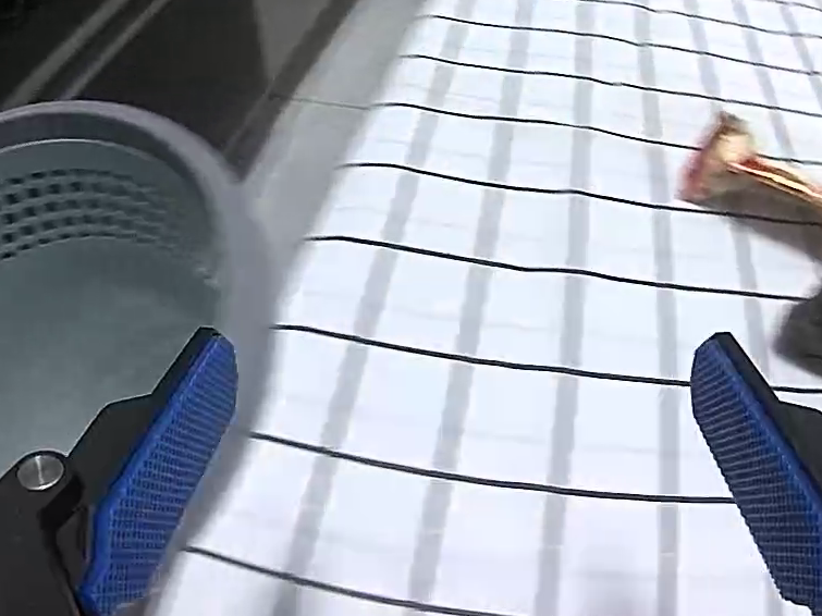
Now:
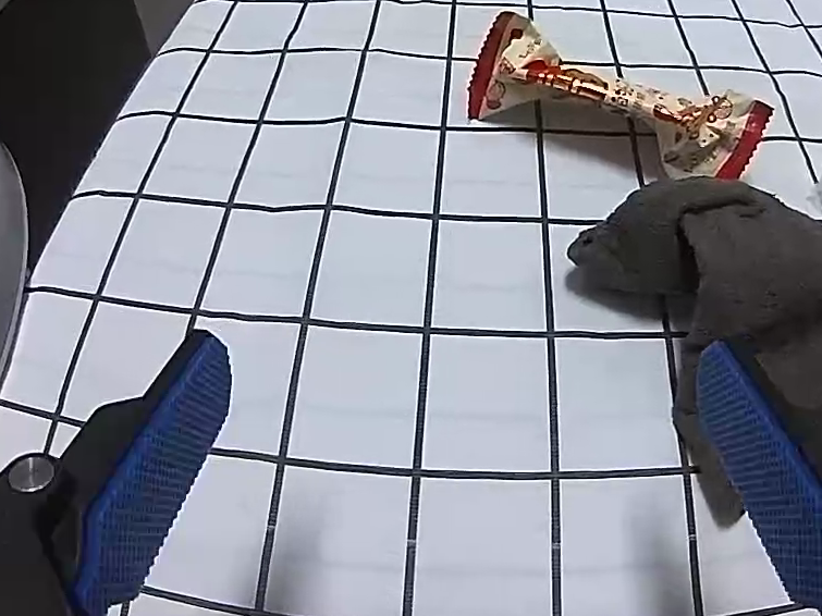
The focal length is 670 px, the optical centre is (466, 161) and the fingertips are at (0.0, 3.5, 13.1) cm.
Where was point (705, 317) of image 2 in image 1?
out of view
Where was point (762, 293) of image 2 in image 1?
out of view
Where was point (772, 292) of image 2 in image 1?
out of view
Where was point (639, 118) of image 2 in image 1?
[820, 212]
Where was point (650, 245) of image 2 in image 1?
out of view
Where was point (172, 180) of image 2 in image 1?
[414, 232]
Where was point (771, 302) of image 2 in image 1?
out of view
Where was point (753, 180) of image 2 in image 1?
out of view
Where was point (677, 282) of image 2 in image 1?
out of view
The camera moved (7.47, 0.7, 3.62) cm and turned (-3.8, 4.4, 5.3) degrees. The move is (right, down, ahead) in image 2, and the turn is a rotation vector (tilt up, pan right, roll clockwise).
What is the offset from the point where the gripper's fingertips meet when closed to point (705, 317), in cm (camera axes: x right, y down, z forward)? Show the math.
Same point in image 1: out of view, so can't triangulate
Depth by eye ≈ 17.7 cm
Right of the camera ≈ 6.8 cm
Down from the camera ≈ 4.4 cm
Offset = (right, down, depth) - fingertips = (6.8, 4.4, 17.7) - (0.0, 3.5, 13.1) = (6.8, 0.9, 4.6) cm
Would the fingertips close on that exact spot? no
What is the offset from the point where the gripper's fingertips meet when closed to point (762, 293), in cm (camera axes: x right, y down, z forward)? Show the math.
Same point in image 1: out of view, so can't triangulate
Depth by eye ≈ 17.5 cm
Right of the camera ≈ 8.4 cm
Down from the camera ≈ 3.8 cm
Offset = (right, down, depth) - fingertips = (8.4, 3.8, 17.5) - (0.0, 3.5, 13.1) = (8.4, 0.3, 4.4) cm
Would the fingertips close on that exact spot? no
